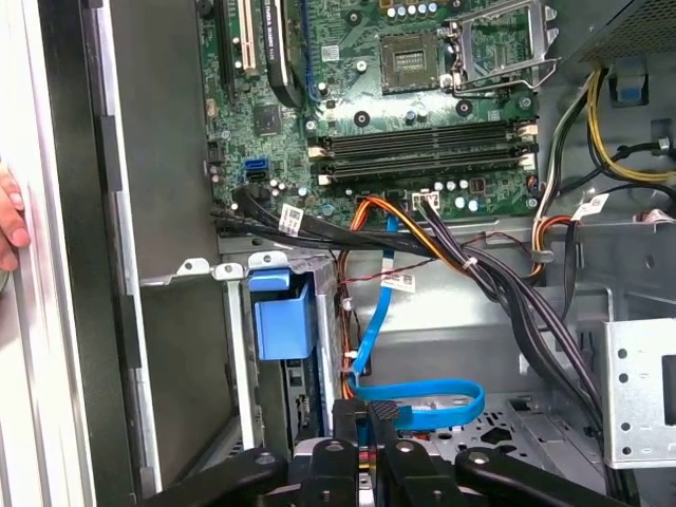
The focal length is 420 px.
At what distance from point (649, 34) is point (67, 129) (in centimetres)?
30.4

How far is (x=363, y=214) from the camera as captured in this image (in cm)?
28.1

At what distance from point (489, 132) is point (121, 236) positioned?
0.820ft

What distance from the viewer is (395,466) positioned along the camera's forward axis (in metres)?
0.105

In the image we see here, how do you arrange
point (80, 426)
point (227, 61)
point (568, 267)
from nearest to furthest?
point (568, 267), point (227, 61), point (80, 426)

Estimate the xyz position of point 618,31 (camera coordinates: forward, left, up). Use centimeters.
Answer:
(22.7, -15.5, 12.5)

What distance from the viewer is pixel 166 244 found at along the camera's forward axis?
9.24 inches

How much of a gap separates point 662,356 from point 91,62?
260 millimetres

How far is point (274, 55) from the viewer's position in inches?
9.78

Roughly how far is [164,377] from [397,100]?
0.800 feet

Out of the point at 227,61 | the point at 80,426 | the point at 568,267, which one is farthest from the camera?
the point at 80,426

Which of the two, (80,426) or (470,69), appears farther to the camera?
(80,426)

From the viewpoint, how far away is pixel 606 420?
0.558ft

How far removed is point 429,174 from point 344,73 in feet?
0.327

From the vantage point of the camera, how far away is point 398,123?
0.311 m

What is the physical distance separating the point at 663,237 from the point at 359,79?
22.1 centimetres

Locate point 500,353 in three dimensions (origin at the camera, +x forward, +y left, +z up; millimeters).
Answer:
(330, -130, -75)

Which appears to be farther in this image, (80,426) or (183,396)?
(80,426)

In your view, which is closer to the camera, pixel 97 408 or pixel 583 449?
pixel 97 408

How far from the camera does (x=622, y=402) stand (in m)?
0.167

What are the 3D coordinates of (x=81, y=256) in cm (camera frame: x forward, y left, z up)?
(17.3, 10.6, 0.1)

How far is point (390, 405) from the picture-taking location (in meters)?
0.155

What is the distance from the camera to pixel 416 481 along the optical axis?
0.096 metres
